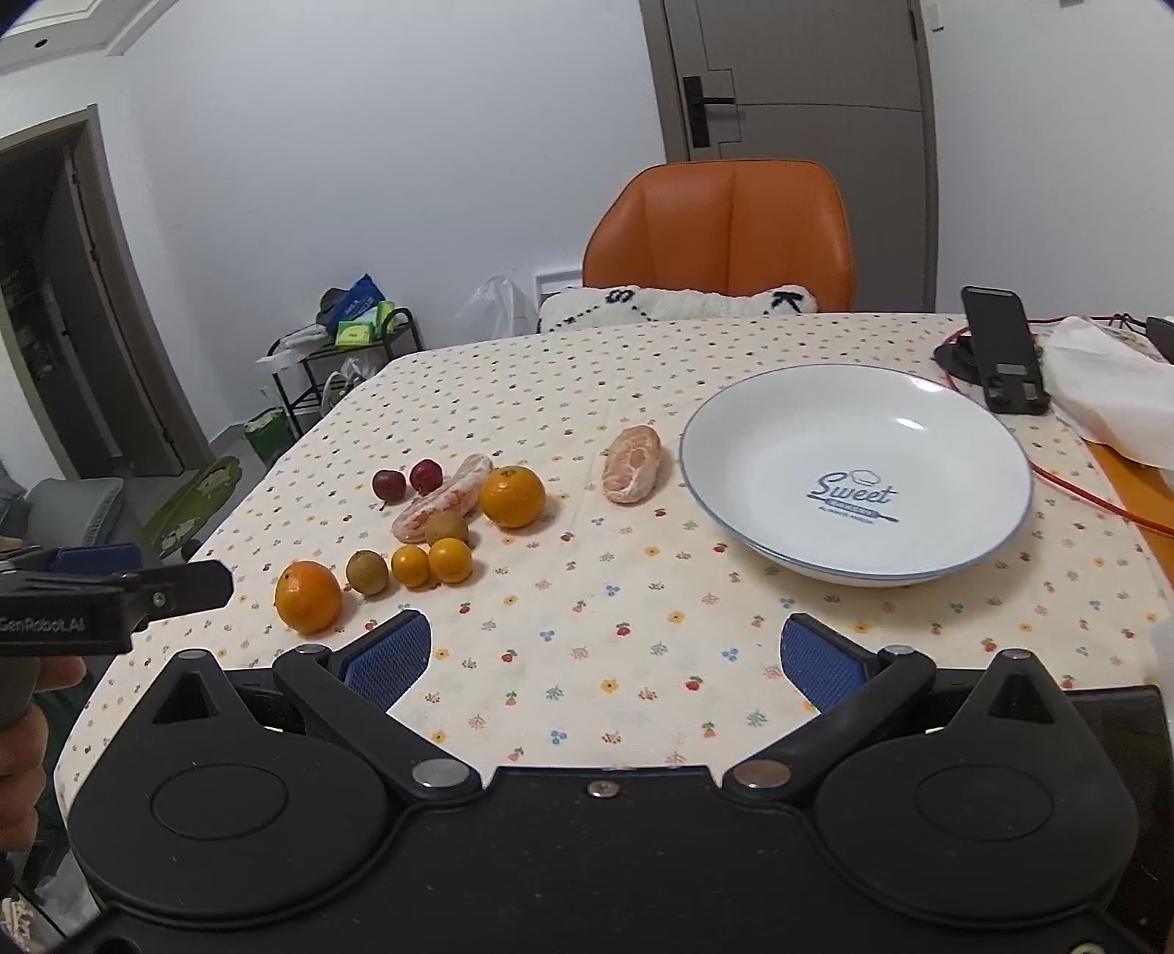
In a horizontally flipped copy of this photo, which side would the small orange at (511, 498) be on compared with the large orange at (307, 597), left or right? Format: JSON
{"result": "left"}
From the camera's view, is it untrue that the small orange at (511, 498) is not to the right of the large orange at (307, 597)? Format: JSON
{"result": "yes"}
Compared with the right side of the image, does the left side show less or more of the white bowl at (853, 475)? Format: JSON
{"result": "less"}
